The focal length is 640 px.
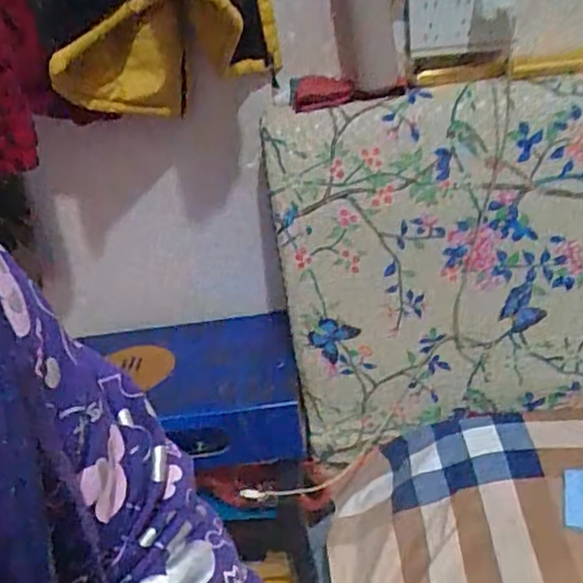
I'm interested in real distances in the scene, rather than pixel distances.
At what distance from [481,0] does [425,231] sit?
0.285 meters

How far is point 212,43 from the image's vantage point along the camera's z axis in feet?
2.840

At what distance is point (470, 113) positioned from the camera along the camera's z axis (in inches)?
30.71

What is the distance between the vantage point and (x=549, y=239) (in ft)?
2.682

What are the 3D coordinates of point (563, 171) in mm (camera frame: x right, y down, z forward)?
(339, -149, 790)

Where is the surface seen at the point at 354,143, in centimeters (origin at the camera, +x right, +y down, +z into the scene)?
(8.1, -19.1, 82.7)

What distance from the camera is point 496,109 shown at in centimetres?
77.4

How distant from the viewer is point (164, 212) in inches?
44.19

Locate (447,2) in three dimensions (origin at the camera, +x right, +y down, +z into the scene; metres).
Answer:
(0.188, -0.348, 0.762)

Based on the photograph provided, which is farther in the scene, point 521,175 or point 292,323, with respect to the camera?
point 292,323

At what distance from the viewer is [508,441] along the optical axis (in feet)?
2.892

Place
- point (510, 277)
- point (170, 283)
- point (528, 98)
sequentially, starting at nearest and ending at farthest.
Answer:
point (528, 98) < point (510, 277) < point (170, 283)

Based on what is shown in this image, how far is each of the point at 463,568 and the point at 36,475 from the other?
27.38 inches

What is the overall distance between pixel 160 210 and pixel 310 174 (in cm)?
37.3

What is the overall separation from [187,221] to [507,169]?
552 millimetres

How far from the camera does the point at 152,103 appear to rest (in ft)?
3.052

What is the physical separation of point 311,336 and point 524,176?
0.366m

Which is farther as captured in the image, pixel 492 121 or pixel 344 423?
pixel 344 423

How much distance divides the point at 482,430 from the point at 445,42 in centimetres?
52.7

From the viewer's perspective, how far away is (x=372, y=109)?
823 mm

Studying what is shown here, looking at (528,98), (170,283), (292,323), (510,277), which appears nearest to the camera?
(528,98)

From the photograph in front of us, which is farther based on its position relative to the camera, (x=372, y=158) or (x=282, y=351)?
(x=282, y=351)

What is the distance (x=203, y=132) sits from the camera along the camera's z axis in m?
1.099
